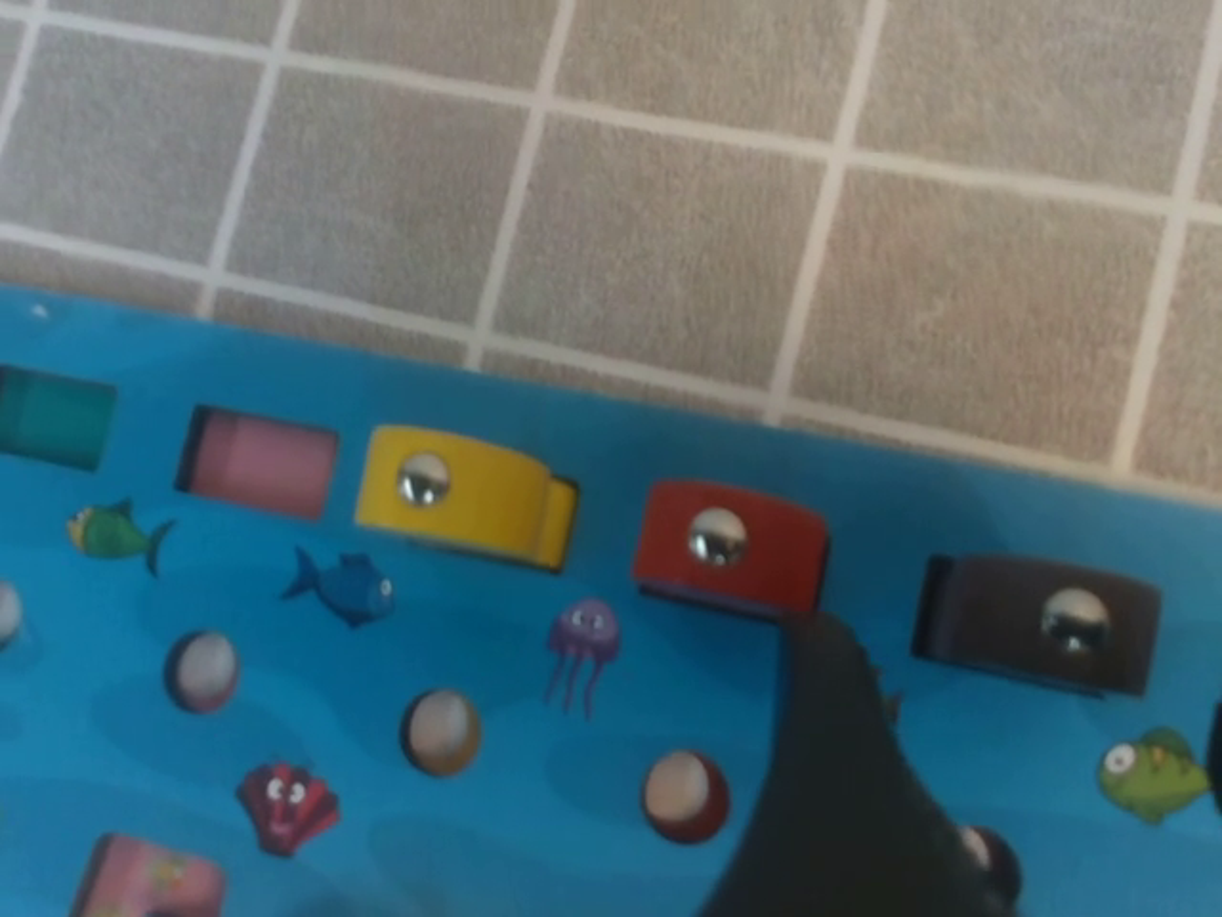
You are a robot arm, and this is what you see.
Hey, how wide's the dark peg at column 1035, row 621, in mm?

14 mm

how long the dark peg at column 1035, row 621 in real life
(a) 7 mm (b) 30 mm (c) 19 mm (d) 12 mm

(b) 30 mm

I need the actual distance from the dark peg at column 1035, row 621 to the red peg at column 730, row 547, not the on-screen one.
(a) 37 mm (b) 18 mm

(a) 37 mm

